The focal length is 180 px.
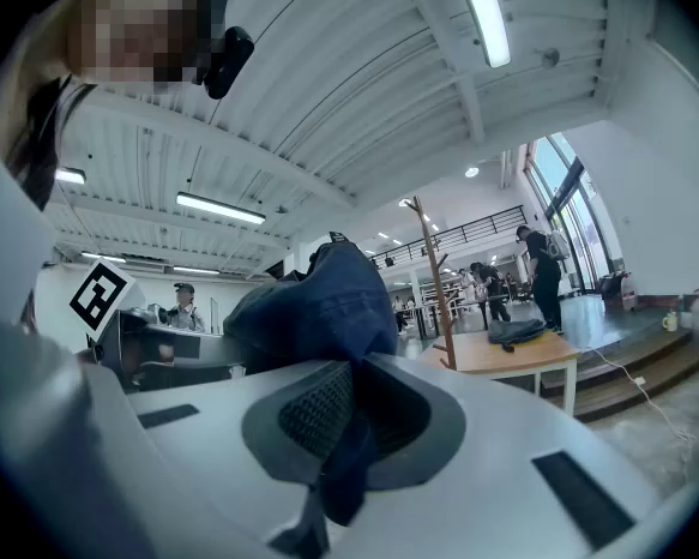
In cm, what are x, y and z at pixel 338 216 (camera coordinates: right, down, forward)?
(-18.6, -105.6, 293.1)

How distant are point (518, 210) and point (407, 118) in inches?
262.53

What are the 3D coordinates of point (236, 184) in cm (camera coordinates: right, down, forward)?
(-150.8, -124.0, 201.6)

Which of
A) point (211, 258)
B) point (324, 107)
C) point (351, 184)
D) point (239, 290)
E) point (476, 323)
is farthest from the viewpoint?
point (239, 290)

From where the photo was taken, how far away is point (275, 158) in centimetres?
168.6

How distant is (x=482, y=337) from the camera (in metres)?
1.371

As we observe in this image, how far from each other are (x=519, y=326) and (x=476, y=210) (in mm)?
6700

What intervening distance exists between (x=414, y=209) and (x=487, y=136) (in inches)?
72.16

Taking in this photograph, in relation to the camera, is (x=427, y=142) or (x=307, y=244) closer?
(x=427, y=142)

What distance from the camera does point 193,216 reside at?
8.079 feet

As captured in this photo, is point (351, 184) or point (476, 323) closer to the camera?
point (351, 184)

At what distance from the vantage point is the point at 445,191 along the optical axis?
606.1 centimetres

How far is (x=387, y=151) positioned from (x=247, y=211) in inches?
76.99

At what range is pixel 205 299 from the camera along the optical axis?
171.59 inches

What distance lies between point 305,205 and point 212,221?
1.739 m

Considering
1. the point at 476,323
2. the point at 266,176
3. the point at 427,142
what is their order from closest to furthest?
the point at 427,142
the point at 266,176
the point at 476,323

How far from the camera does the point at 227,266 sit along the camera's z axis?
14.328 ft

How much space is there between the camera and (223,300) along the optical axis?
4.706 m

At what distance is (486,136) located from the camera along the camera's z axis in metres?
1.398

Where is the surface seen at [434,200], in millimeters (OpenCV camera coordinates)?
(3415, -3148, 6464)

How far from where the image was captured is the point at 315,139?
5.205ft

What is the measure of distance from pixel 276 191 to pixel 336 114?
1.372 metres

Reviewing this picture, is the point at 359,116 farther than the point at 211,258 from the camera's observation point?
No
